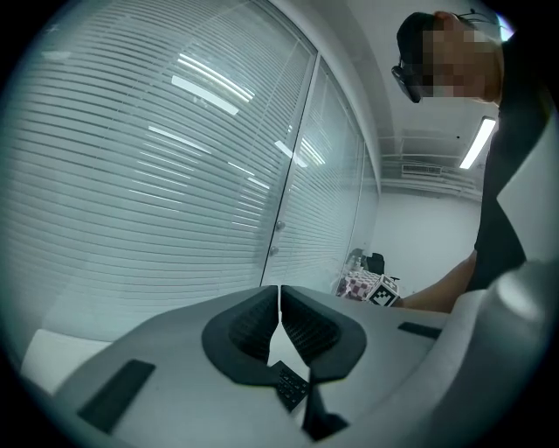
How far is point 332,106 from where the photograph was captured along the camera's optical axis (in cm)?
77.5

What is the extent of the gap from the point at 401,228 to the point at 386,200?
91.4 cm

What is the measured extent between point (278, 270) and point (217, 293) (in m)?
0.290

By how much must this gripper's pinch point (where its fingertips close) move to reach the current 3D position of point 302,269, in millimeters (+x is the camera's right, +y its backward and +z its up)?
(124, -659, -223)

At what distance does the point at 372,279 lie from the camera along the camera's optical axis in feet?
5.453

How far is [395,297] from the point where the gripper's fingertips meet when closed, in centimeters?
33.8

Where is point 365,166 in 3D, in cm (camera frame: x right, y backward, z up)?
(122.4, -162.9, 82.2)

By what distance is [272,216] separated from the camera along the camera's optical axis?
52.1 cm

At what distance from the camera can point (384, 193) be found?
3.293 meters

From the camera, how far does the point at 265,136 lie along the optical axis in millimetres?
442

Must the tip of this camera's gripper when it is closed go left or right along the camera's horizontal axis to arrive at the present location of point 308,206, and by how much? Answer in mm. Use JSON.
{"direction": "right", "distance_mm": 143}

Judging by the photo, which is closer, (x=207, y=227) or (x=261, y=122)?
(x=207, y=227)

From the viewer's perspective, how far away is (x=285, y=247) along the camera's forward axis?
60.9 cm

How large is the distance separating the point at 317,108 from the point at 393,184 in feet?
12.298

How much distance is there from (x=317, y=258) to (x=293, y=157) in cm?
67.4

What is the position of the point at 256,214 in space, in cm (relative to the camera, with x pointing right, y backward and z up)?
(-8.9, -47.4, 3.1)

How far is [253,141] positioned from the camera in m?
0.412

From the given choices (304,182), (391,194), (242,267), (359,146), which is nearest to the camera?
(242,267)

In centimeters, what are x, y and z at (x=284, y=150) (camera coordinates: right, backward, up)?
(1.4, -51.1, 30.4)

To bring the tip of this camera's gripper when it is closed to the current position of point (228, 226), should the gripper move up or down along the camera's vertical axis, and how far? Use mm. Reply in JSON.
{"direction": "up", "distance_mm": 45}

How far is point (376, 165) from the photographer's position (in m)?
2.291

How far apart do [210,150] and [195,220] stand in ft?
0.669

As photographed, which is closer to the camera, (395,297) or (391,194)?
(395,297)

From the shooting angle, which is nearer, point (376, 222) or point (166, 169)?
point (166, 169)

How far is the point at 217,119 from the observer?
0.312 metres

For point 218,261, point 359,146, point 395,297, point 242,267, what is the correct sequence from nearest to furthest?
point 395,297
point 218,261
point 242,267
point 359,146

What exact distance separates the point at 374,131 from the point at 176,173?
3.191 metres
